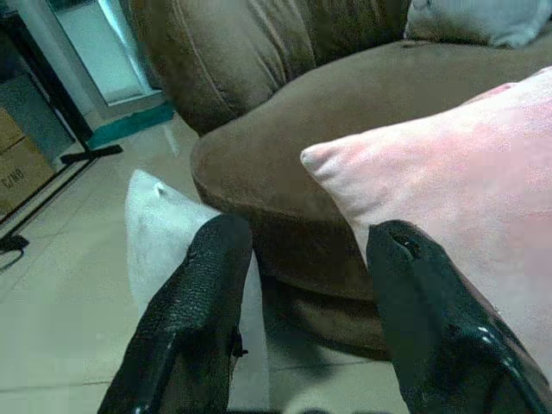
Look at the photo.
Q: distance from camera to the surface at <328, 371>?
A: Around 0.604 metres
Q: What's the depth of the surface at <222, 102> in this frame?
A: Around 0.579 metres
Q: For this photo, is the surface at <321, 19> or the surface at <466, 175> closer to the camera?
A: The surface at <466, 175>
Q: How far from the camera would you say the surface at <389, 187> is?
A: Around 0.264 metres
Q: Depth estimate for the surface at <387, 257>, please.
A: Around 0.088 metres
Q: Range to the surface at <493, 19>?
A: Around 0.469 metres
